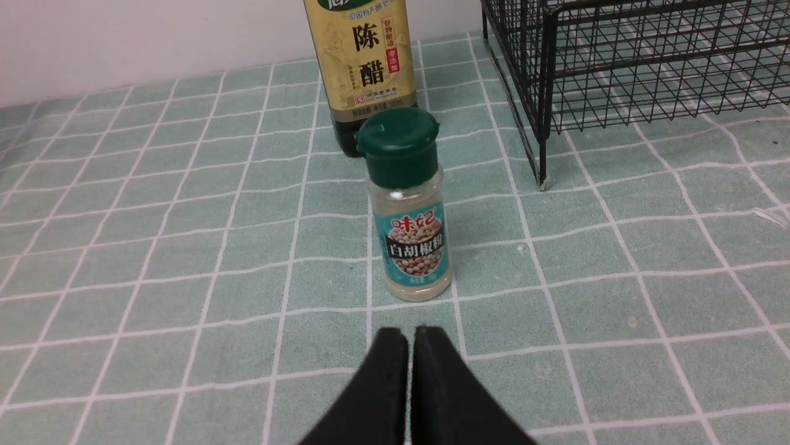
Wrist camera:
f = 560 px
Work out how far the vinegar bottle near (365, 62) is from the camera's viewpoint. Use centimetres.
37.2 centimetres

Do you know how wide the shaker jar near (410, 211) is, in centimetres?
3.5 centimetres

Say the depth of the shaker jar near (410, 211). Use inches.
10.6 inches

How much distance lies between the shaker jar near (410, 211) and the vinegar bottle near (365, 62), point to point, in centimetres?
14.8 centimetres

